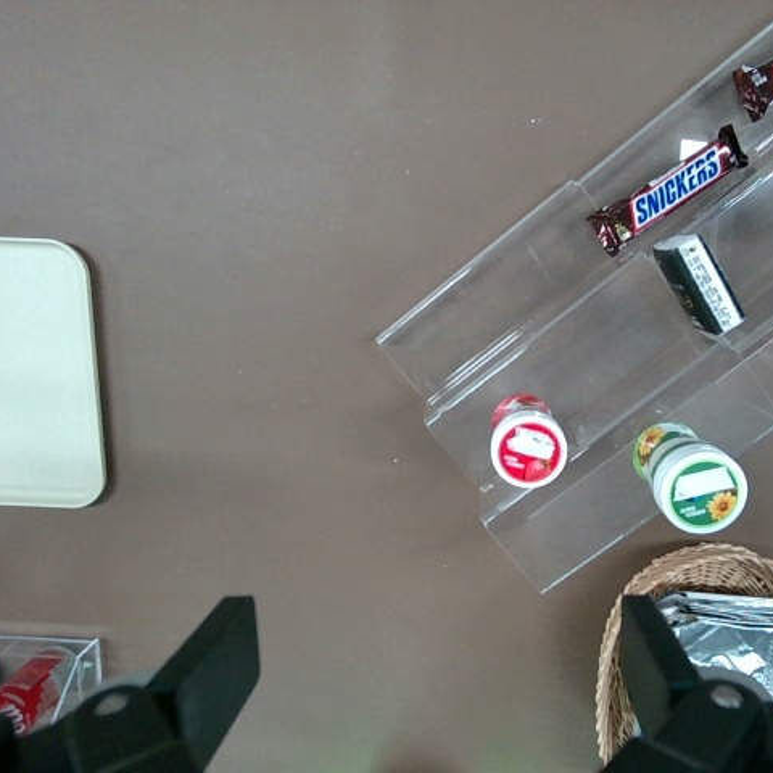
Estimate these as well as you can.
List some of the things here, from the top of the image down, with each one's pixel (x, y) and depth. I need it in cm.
- chocolate candy bar: [615, 224], 50.9 cm
- chocolate candy bar: [686, 263], 43.5 cm
- white tub with red label: [529, 448], 40.7 cm
- white tub with green label: [699, 488], 37.4 cm

